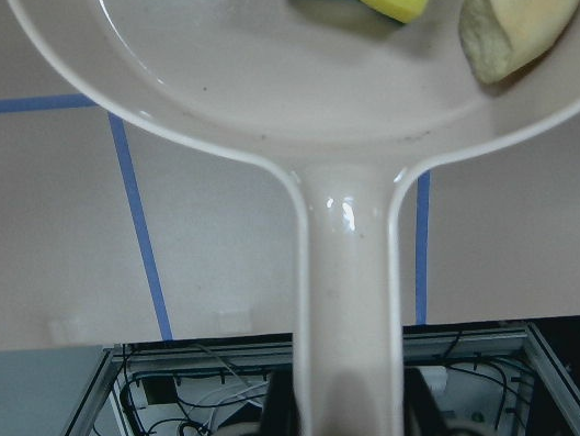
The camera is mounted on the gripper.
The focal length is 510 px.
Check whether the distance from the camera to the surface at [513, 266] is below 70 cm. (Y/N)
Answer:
Y
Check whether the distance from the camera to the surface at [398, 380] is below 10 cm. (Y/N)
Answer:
N
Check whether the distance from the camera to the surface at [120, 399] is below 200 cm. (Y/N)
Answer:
Y
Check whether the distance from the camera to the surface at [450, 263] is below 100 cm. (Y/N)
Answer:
Y
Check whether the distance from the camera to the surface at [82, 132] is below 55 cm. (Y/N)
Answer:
Y
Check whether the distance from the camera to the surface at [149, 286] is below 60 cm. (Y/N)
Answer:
Y
